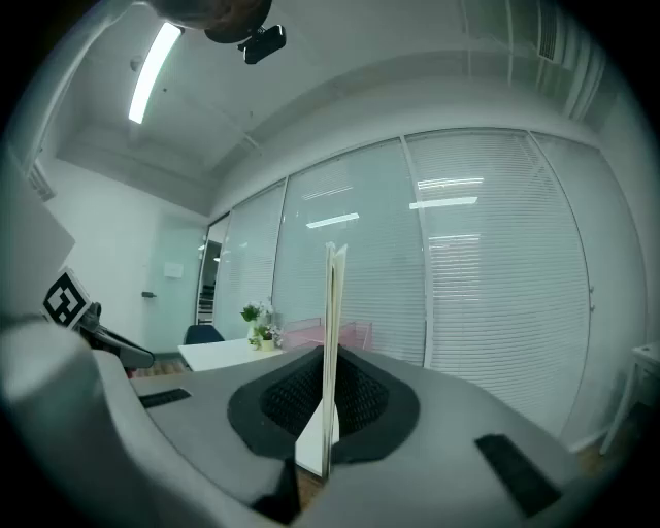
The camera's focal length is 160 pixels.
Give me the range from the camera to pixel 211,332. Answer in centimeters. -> About 140.8 cm.
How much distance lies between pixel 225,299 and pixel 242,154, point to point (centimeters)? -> Just about 274.2 cm.
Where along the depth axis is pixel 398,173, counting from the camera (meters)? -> Looks like 0.953 m.
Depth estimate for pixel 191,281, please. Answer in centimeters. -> I'd say 241.2 cm.
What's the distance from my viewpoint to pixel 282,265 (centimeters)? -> Depth: 127.5 cm.
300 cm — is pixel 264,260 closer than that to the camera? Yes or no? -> yes
